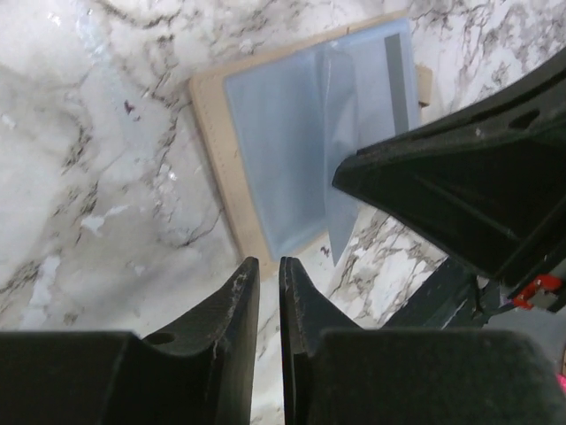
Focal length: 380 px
Q: Please tell me the depth of the point at (103, 142) as seen from the camera.
A: around 14.5 centimeters
Q: the point at (358, 106) further than 10 centimeters from cam
Answer yes or no.
A: yes
Q: Need depth of the point at (376, 264) from the camera.
A: around 26.9 centimeters
Q: Is the point at (540, 397) set back farther from the camera than the point at (317, 182)? Answer yes or no.
A: no
Q: Verify: the point at (530, 212) has smaller depth from the camera than the point at (264, 318). Answer yes or no.
A: yes
Q: How much is the distance from the point at (358, 106) to the point at (103, 142)?
A: around 13.4 centimeters
